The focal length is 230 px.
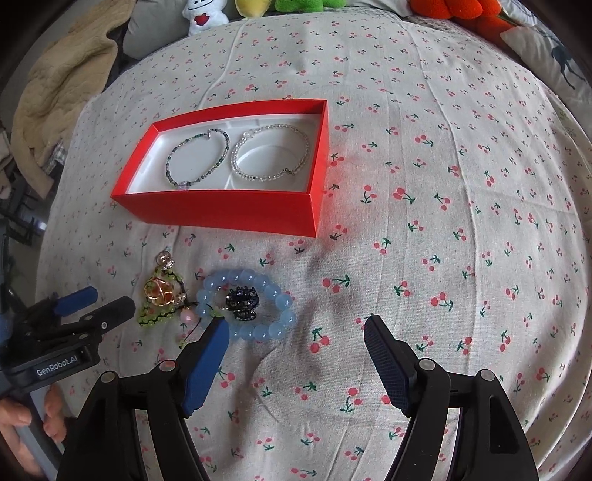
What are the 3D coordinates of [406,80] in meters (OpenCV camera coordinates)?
(0.142, -0.235, 0.201)

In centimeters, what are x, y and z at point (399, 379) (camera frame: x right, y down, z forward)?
(3.7, 4.3, 6.8)

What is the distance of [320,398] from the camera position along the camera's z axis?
0.13 meters

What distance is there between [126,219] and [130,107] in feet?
0.98

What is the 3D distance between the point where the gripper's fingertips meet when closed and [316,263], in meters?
0.05

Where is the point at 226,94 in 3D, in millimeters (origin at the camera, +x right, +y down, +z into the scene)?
(-88, -207, 219)

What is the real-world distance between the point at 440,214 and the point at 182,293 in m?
0.22

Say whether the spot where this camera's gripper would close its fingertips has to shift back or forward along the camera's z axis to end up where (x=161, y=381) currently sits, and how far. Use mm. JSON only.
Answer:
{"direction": "back", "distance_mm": 68}

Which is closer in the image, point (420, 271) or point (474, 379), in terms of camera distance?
point (474, 379)

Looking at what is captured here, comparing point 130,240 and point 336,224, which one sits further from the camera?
point 130,240

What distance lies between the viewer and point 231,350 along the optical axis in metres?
0.15

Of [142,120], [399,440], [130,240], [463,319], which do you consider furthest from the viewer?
[142,120]

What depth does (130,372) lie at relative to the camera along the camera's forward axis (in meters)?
0.15

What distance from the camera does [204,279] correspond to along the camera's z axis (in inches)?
6.73

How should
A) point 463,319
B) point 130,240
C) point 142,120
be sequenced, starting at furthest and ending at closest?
point 142,120 > point 130,240 > point 463,319

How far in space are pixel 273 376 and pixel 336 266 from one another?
0.09 m

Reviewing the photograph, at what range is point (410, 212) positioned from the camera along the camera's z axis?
0.513 ft

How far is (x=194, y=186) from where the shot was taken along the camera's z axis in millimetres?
154

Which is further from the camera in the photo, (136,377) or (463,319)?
(463,319)

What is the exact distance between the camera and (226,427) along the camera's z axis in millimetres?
129

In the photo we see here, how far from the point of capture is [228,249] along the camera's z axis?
0.565 feet

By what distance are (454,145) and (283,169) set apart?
173mm

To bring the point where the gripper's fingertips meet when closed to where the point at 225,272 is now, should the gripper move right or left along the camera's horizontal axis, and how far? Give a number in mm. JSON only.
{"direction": "left", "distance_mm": 56}

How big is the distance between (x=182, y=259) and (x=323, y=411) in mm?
162

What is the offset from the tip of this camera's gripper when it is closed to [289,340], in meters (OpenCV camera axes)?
(-0.007, 0.018, 0.021)

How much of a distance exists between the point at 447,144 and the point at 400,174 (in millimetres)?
73

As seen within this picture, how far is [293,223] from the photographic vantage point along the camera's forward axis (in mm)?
149
